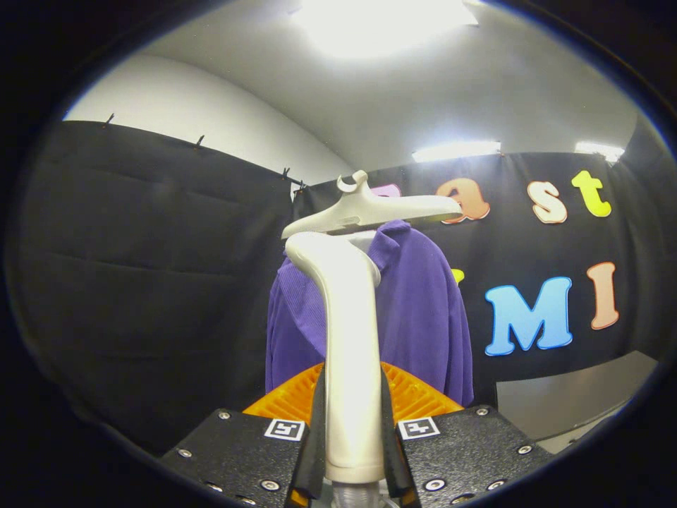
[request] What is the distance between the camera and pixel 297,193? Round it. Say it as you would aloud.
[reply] Fifty-five inches
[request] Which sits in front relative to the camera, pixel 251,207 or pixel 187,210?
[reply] Pixel 187,210
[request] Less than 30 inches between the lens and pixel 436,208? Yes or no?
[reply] Yes
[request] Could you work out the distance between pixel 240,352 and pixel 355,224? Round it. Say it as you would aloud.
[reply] Thirty-two inches
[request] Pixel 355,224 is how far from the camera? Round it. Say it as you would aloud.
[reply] Seventeen inches
